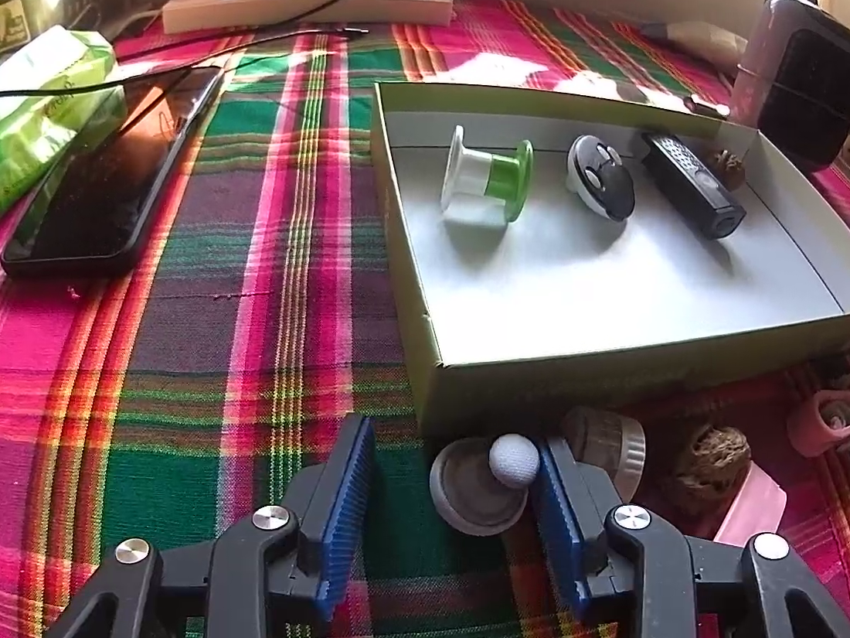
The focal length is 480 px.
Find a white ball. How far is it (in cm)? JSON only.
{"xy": [511, 455], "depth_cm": 10.2}
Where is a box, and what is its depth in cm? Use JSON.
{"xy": [559, 308], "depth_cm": 16.8}
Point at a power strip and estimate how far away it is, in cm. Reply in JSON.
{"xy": [404, 1], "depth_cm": 33.6}
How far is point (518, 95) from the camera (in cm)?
20.8
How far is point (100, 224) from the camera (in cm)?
15.1
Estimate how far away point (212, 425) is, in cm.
12.3
